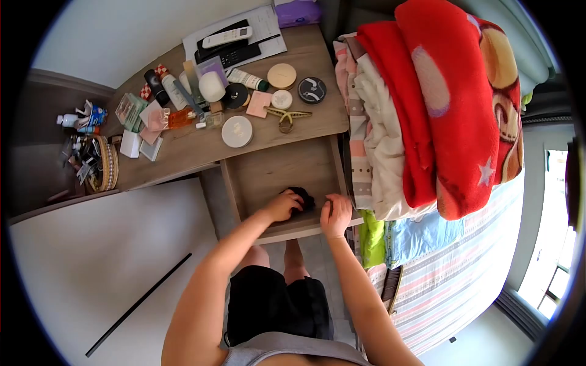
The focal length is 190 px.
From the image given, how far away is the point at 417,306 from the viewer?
0.79 metres

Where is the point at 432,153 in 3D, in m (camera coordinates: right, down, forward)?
(0.272, -0.060, 0.289)

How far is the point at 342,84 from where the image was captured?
0.40 m

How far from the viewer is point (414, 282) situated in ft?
2.54

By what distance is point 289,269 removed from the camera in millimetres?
829

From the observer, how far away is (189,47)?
15.87 inches

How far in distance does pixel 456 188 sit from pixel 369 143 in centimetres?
22.9

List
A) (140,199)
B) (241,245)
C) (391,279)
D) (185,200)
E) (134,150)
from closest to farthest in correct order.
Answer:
(241,245) → (134,150) → (140,199) → (391,279) → (185,200)

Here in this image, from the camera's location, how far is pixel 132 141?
0.42m

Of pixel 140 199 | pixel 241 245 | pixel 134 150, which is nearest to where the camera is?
pixel 241 245

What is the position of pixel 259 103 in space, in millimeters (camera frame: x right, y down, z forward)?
(-83, -200, 427)

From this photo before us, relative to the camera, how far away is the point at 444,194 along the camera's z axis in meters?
0.27

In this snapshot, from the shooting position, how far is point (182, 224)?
2.891 ft

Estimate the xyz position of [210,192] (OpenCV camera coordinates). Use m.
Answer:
(-0.584, 0.057, 1.249)

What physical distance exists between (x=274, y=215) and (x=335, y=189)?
0.23 m

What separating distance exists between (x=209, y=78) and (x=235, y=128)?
0.460 ft

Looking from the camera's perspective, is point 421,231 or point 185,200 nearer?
point 421,231

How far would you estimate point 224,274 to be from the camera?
32.1 cm

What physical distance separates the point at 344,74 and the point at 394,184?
0.28 metres

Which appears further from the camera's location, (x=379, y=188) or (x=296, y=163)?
(x=296, y=163)

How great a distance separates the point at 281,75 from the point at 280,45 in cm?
11.1

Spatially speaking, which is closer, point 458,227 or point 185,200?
point 458,227

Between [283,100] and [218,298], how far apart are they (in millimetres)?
440
